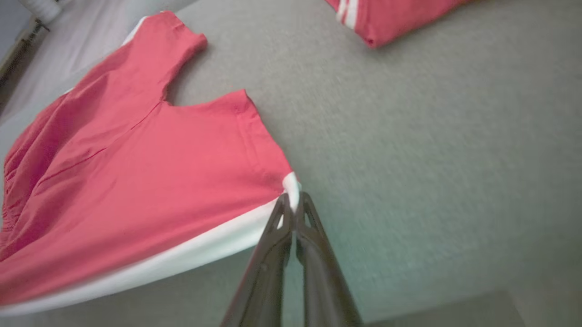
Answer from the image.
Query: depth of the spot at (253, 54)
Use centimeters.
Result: 24.1
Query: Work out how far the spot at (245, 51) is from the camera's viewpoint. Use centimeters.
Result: 24.7
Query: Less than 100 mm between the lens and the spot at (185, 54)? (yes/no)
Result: No
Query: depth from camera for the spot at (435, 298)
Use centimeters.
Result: 13.6
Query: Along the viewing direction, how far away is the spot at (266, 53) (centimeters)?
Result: 23.6
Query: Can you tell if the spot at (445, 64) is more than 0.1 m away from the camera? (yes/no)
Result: Yes
